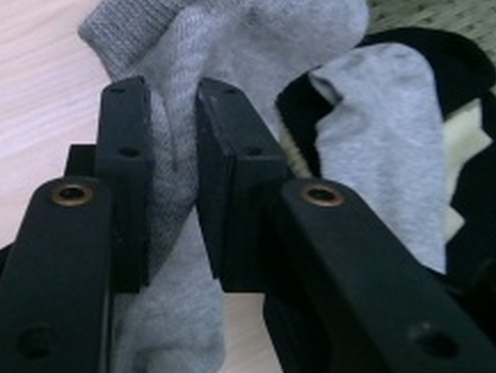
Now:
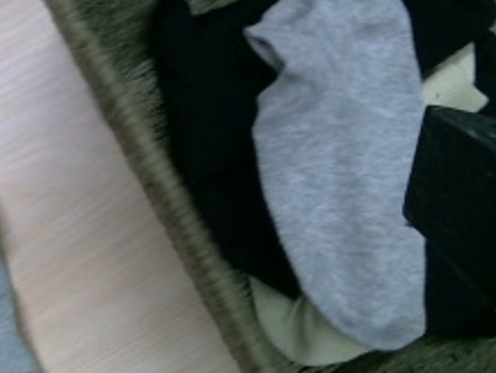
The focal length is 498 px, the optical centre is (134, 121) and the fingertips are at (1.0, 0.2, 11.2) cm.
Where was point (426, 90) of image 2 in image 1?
[446, 128]
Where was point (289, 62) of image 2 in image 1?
[345, 97]
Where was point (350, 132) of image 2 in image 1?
[390, 153]
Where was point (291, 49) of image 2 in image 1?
[346, 88]
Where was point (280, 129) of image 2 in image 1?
[338, 144]
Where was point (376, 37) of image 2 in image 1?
[408, 86]
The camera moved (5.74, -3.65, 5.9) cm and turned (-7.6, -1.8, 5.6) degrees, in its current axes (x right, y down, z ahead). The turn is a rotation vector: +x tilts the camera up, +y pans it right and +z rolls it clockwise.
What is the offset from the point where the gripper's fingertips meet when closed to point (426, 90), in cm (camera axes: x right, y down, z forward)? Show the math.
Same point in image 1: (446, 128)
Lens distortion: small
Corrected for the turn = (446, 128) rotated by (7.6, 1.8, -5.6) degrees = (468, 29)
Parallax in y = 29 − 90 = -61 px
Pixels from centre = 29 − 121 = -92 px
Depth = (focal length × move down − pixels from centre × move ahead) / parallax = (498 × (-3.65) − (-92) × 5.9) / (-61) = (-1817.7 − (-542.8)) / (-61) = -1274.9 / (-61) = 20.9 cm
Right of the camera = (x − centre x) × depth / focal length = (426 − 134) × 20.9 / 498 = 12.3 cm
Down from the camera = (y − centre y) × depth / focal length = (90 − 121) × 20.9 / 498 = -1.3 cm
Offset = (right, down, depth) − fingertips = (12.3, -1.3, 20.9) − (1.0, 0.2, 11.2) = (11.3, -1.5, 9.7) cm
Would the fingertips close on that exact spot? no
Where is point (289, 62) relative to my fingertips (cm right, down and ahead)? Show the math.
Same point in image 1: (345, 97)
Lens distortion: small
Corrected for the turn = (345, 97) rotated by (7.6, 1.8, -5.6) degrees = (361, 7)
Parallax in x = 361 − 289 = 72 px
Pixels from centre = 361 − 134 = 227 px
Depth = (focal length × move right − pixels from centre × move ahead) / parallax = (498 × 5.74 − 227 × 5.9) / 72 = (2858.52 − 1339.3) / 72 = 1519.22 / 72 = 21.1 cm
Right of the camera = (x − centre x) × depth / focal length = (289 − 134) × 21.1 / 498 = 6.6 cm
Down from the camera = (y − centre y) × depth / focal length = (62 − 121) × 21.1 / 498 = -2.5 cm
Offset = (right, down, depth) − fingertips = (6.6, -2.5, 21.1) − (1.0, 0.2, 11.2) = (5.6, -2.7, 9.9) cm
Would the fingertips close on that exact spot? no
